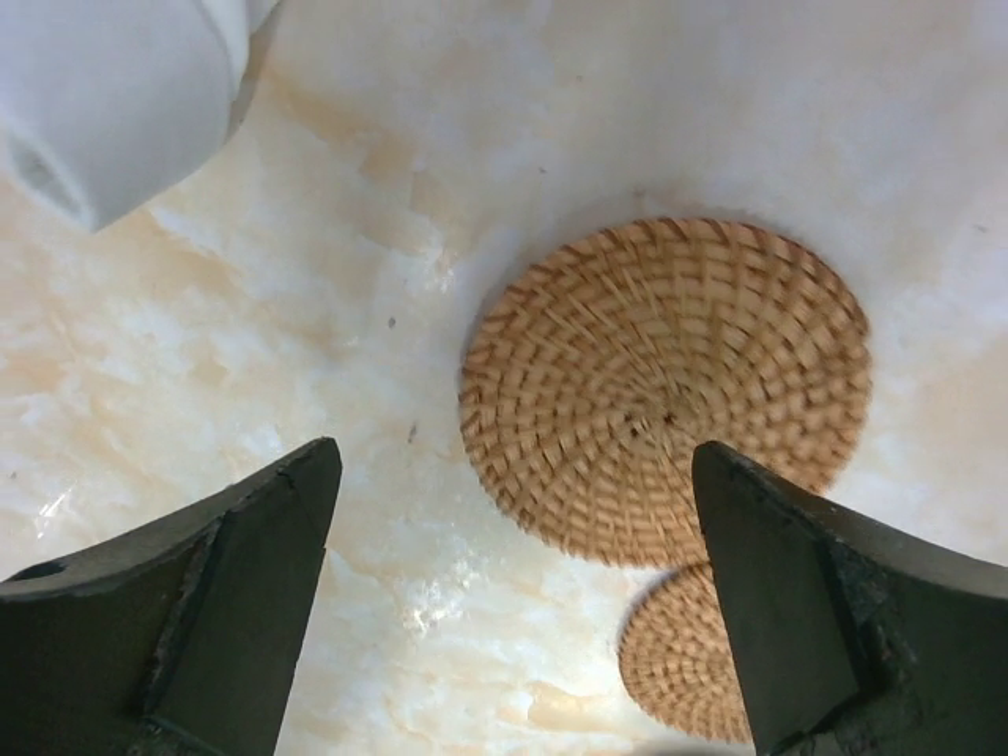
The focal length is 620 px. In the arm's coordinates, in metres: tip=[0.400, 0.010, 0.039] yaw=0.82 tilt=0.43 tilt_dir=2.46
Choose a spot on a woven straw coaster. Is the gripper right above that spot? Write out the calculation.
Woven straw coaster: pixel (663, 337)
Where the gripper would land: (519, 419)
Error right in the image ≈ 0.037 m
Error up in the image ≈ 0.023 m
Image right, in the arm's axes = (cos(yaw), sin(yaw)) = (cos(0.82), sin(0.82)) = (0.682, 0.731)
Image up, in the arm's axes = (-sin(yaw), cos(yaw)) = (-0.731, 0.682)
Move = error right × image right + error up × image up = 0.037 × (0.682, 0.731) + 0.023 × (-0.731, 0.682) = (0.008, 0.043) m
Target = tip + move = (0.400, 0.010) + (0.008, 0.043) = (0.408, 0.053) m
Length of the move = √(0.008² + 0.043²) = 0.044 m
Lined up (within 0.02 m)? 0.044 ≥ 0.02, so no
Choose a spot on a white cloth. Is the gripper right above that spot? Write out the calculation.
White cloth: pixel (117, 87)
Where the gripper would land: (519, 419)
Error right in the image ≈ -0.063 m
Error up in the image ≈ 0.082 m
Image right, in the arm's axes = (cos(yaw), sin(yaw)) = (cos(0.82), sin(0.82)) = (0.682, 0.731)
Image up, in the arm's axes = (-sin(yaw), cos(yaw)) = (-0.731, 0.682)
Move = error right × image right + error up × image up = -0.063 × (0.682, 0.731) + 0.082 × (-0.731, 0.682) = (-0.103, 0.010) m
Target = tip + move = (0.400, 0.010) + (-0.103, 0.010) = (0.297, 0.020) m
Length of the move = √((-0.103)² + 0.010²) = 0.103 m
Lined up (within 0.02 m)? 0.103 ≥ 0.02, so no
